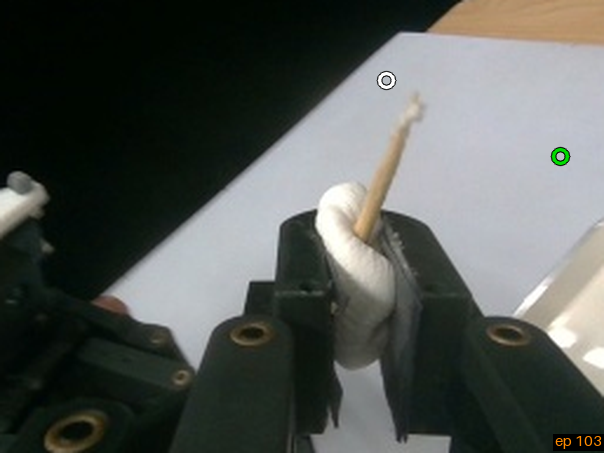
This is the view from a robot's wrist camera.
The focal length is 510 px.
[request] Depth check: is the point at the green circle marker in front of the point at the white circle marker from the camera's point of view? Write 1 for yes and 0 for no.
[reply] 1
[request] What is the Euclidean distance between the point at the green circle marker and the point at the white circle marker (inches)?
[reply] Between the point at the green circle marker and the point at the white circle marker, the distance is 8.4 inches.
